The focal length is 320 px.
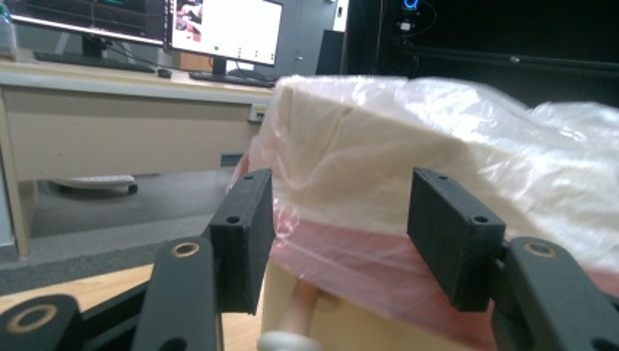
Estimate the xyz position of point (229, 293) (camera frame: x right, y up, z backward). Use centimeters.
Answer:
(-1.9, -2.8, -7.6)

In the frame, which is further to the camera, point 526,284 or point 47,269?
point 47,269

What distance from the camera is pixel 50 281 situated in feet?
3.744

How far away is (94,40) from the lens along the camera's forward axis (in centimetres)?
147.4

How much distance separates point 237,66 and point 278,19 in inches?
13.94

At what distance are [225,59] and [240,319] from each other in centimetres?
164.4

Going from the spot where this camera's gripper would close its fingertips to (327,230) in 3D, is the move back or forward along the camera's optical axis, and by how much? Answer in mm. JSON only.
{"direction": "forward", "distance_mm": 23}

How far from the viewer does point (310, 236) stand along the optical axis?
13.8 cm

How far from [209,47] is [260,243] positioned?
1.821 m

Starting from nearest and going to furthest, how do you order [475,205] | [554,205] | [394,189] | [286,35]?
1. [475,205]
2. [554,205]
3. [394,189]
4. [286,35]

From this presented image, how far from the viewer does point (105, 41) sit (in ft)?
4.960

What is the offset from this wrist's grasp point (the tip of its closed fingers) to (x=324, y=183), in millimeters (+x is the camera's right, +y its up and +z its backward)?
(-3, 4, -35)

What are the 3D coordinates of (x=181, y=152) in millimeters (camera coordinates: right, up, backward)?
(-589, 103, -1446)

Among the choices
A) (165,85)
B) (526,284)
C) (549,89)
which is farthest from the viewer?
(165,85)

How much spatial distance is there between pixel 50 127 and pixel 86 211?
1.974ft

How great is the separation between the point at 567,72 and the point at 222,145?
136.1cm

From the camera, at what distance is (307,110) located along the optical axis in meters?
0.165

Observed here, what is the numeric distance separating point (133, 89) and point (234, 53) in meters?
0.690

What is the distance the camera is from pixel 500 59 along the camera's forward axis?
1.113 m

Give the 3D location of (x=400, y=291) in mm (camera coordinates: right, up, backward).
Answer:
(29, -38, -102)

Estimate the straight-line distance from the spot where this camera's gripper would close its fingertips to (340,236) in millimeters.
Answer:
25

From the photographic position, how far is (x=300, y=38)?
4864 millimetres

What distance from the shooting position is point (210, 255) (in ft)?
0.211

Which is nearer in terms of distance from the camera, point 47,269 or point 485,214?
point 485,214

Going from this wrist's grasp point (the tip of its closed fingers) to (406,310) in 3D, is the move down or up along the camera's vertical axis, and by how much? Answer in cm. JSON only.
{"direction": "down", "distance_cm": 3.4}

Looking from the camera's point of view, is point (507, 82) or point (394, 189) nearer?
point (394, 189)

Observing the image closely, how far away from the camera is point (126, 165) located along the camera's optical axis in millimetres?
1340
